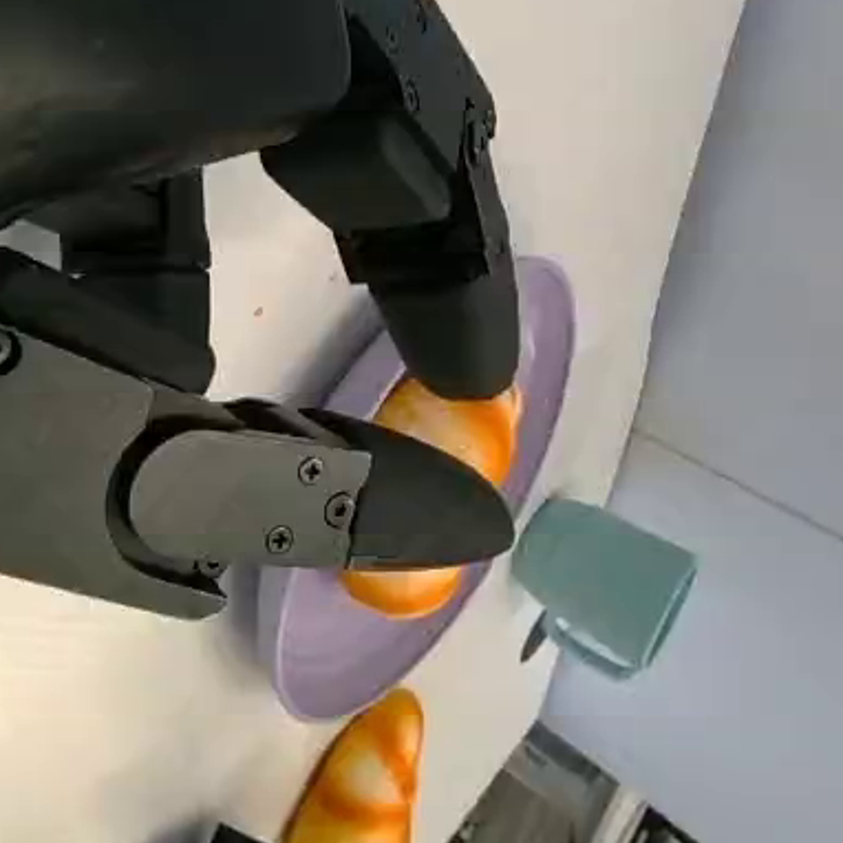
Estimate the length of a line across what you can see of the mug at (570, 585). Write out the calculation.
Actual size ≈ 9.8 cm
Edges: (512, 559), (669, 629)
Size in pixels = √((669 − 512)² + (629 − 559)²) = 172 px
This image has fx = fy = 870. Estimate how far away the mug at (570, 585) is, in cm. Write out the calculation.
Distance = focal length × actual size ÷ size in pixels = 870 × 9.8 ÷ 172 = 49.6 cm
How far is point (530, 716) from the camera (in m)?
0.749
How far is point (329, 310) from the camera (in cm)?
28.2
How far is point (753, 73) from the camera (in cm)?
50.6
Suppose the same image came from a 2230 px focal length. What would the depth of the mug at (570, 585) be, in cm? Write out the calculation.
Distance = focal length × actual size ÷ size in pixels = 2230 × 9.8 ÷ 172 = 127.1 cm
